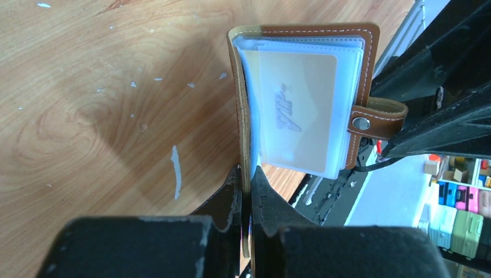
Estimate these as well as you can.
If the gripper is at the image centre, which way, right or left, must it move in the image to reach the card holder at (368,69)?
right
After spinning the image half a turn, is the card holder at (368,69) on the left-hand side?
yes
